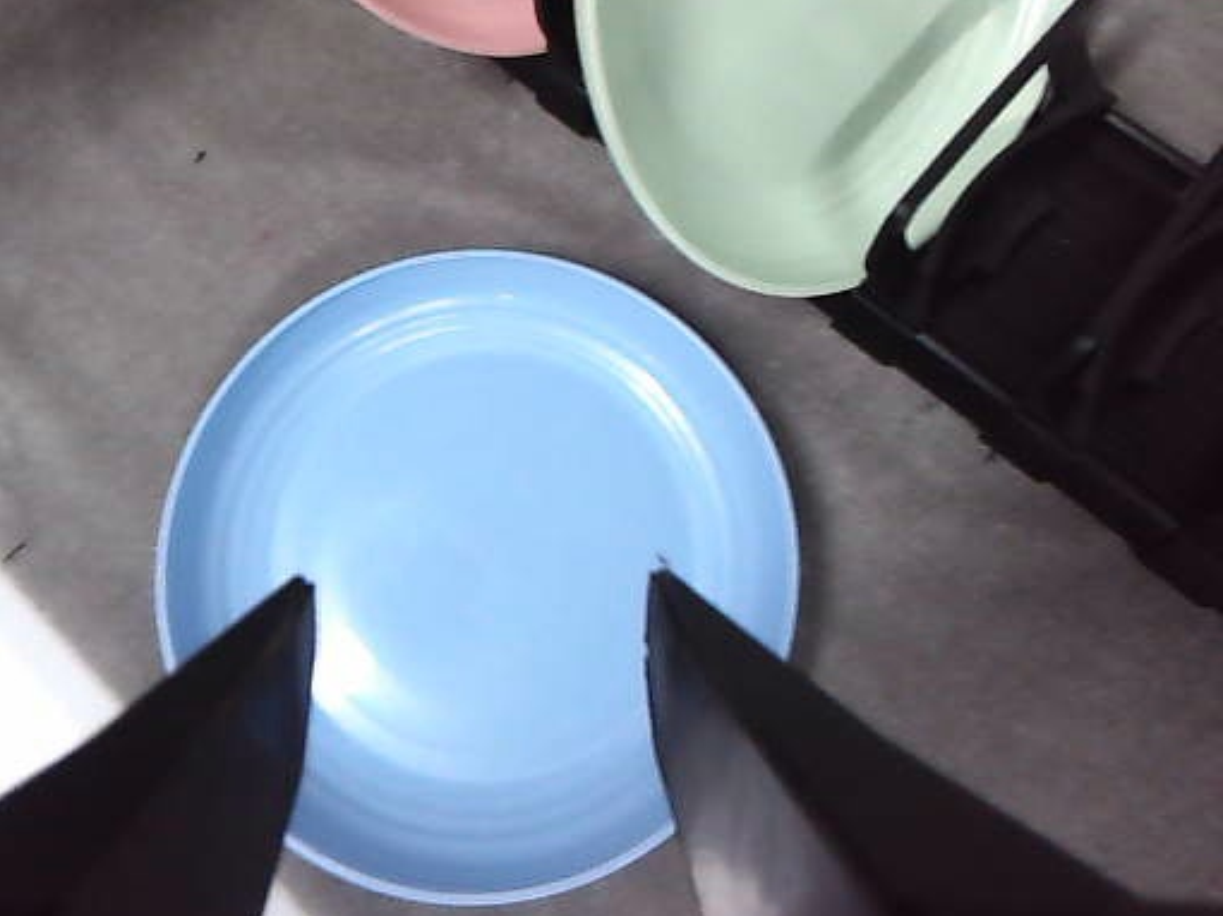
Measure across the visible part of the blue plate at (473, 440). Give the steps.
True size ≈ 19.7 cm
Edges: (304, 305), (666, 836)
Size in pixels = √((666 − 304)² + (836 − 305)²) = 643 px
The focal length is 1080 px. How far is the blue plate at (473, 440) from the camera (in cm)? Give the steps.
Depth = focal length × true size / size in pixels = 1080 × 19.7 / 643 = 33.1 cm
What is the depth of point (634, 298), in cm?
35.0
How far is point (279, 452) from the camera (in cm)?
36.5
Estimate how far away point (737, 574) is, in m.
0.340
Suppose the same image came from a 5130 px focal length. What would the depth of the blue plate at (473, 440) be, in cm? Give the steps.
Depth = focal length × true size / size in pixels = 5130 × 19.7 / 643 = 157.2 cm
